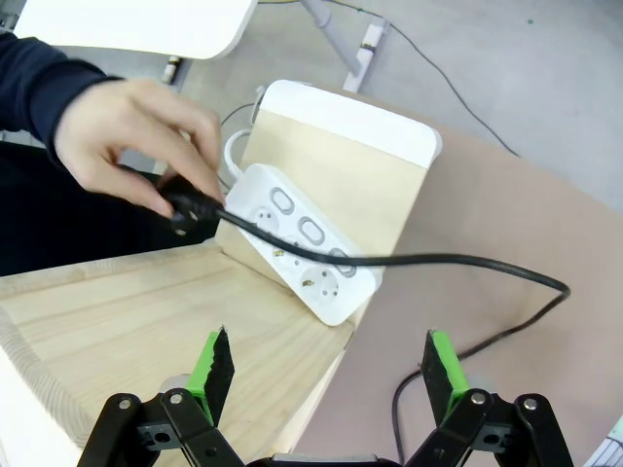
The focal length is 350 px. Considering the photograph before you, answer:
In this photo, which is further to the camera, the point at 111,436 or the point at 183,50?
the point at 183,50

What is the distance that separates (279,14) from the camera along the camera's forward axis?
4.714 feet

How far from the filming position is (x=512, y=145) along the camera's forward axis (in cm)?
110.2

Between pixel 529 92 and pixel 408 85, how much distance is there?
1.553ft

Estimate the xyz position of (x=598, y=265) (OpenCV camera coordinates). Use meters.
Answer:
(0.334, 0.026, 0.314)

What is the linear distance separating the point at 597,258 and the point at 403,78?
111.9cm

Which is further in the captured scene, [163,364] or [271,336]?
[271,336]

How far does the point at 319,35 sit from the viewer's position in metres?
1.380

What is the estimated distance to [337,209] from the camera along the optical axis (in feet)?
1.201

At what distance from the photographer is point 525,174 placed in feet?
1.116

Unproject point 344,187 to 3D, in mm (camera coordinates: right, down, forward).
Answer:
(33, -57, 362)

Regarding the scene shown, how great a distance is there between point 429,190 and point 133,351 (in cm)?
33.3

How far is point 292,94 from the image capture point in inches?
14.71

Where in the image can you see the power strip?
(301, 238)

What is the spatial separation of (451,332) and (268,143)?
30.5cm

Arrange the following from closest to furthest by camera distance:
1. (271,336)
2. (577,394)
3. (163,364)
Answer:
1. (163,364)
2. (271,336)
3. (577,394)

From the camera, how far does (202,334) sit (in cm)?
24.5

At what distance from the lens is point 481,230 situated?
363 millimetres
